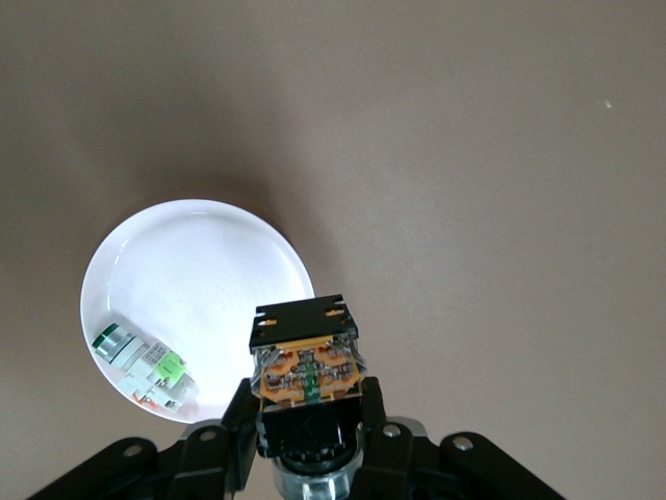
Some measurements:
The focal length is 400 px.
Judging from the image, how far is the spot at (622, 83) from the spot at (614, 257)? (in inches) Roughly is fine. 6 in
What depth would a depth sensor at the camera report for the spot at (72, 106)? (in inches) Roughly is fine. 12 in
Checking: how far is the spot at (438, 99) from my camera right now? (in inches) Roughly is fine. 12 in
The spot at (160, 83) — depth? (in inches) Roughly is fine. 12 in
